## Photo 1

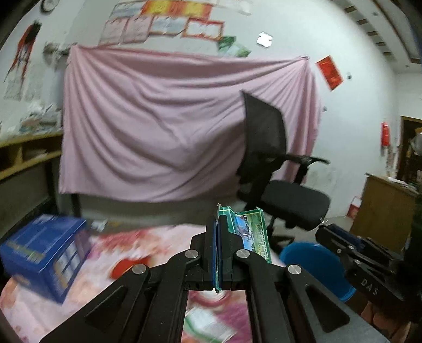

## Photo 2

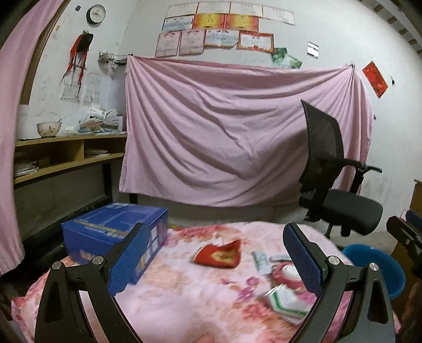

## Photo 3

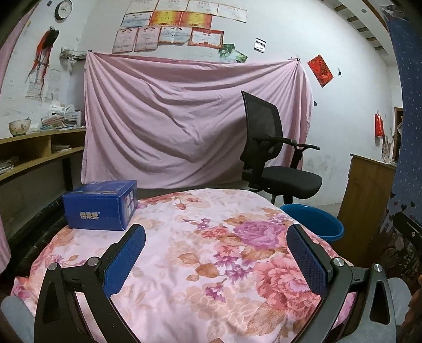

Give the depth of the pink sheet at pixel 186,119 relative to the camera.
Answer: 120.4 cm.
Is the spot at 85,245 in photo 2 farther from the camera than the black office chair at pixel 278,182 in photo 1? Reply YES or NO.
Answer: NO.
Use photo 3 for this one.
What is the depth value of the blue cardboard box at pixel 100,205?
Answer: 27.0 cm.
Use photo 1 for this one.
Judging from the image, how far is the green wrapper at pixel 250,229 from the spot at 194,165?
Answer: 96.8 cm.
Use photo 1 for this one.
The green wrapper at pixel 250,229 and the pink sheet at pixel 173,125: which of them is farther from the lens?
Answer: The pink sheet.
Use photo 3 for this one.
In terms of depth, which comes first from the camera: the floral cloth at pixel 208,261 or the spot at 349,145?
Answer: The floral cloth at pixel 208,261.
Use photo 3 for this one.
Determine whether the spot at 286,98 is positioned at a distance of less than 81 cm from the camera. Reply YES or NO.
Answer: NO.
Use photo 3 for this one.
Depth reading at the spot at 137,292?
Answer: 16.2 cm.
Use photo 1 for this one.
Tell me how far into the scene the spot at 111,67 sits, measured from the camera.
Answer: 81.0 cm.
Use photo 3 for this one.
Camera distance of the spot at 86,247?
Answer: 21.3 cm.
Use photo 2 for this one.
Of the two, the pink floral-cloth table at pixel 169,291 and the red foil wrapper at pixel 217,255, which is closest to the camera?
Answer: The pink floral-cloth table.
